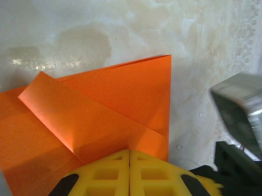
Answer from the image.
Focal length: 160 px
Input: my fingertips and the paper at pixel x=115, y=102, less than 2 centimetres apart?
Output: no
